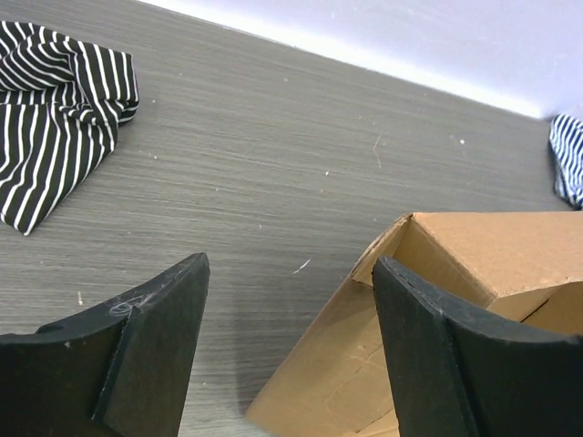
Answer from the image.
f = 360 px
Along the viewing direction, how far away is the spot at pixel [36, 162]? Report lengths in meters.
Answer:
That's 0.279 m.
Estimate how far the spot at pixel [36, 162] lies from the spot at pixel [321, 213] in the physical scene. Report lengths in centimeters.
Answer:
It comes to 25.7 cm.
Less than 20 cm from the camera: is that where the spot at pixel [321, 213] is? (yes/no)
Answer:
No.
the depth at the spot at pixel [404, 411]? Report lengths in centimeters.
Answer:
Maybe 10.8 cm.
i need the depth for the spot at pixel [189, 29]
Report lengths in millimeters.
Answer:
The spot at pixel [189, 29] sits about 441 mm away.
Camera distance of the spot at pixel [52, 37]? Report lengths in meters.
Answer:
I'd say 0.275 m.
